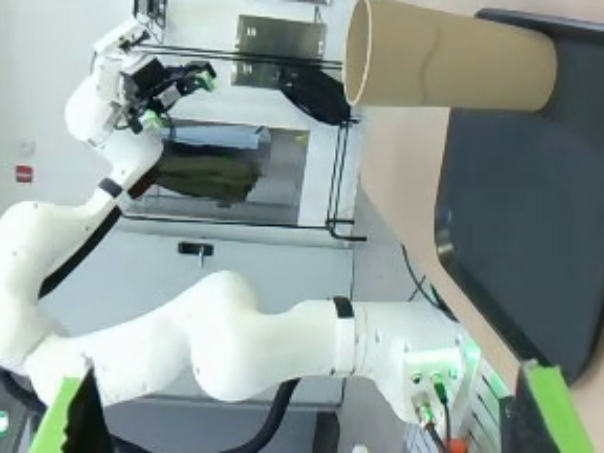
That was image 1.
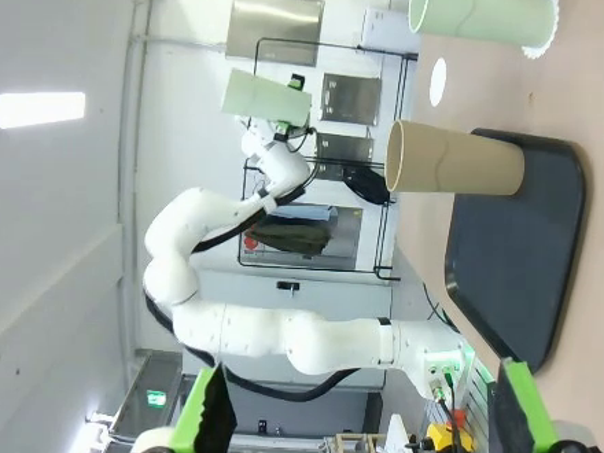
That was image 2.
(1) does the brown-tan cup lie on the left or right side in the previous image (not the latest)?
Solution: right
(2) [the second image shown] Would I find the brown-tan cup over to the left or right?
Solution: right
